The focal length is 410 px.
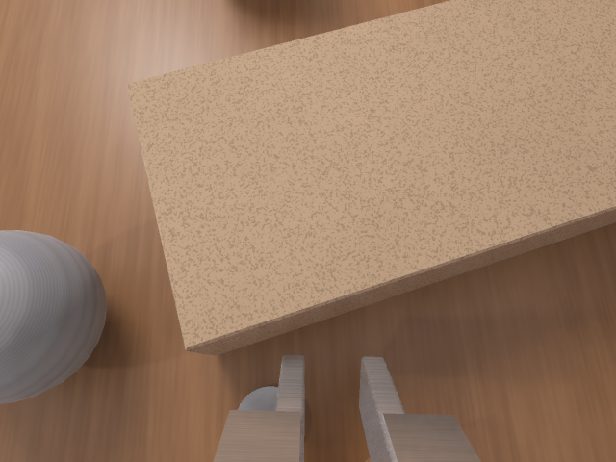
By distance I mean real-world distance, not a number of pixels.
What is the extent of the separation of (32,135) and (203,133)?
0.352 ft

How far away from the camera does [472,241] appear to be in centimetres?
13.1

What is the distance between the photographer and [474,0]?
164 mm

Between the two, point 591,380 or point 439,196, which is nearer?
point 439,196

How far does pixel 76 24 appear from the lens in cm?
21.6

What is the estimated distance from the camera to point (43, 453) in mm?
150

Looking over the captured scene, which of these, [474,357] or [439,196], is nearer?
[439,196]

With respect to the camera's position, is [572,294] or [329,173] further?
[572,294]

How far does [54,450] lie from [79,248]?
7.8cm

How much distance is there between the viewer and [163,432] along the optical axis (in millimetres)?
153

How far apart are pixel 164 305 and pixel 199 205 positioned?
2.22 inches

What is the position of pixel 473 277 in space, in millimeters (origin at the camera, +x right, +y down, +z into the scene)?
(70, 20, 172)

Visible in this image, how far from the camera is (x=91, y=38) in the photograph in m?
0.213

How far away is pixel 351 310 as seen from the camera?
166mm

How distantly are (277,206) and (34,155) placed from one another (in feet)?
0.436

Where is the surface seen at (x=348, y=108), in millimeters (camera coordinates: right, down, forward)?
(15, -44, 147)

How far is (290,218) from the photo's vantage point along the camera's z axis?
0.133 metres
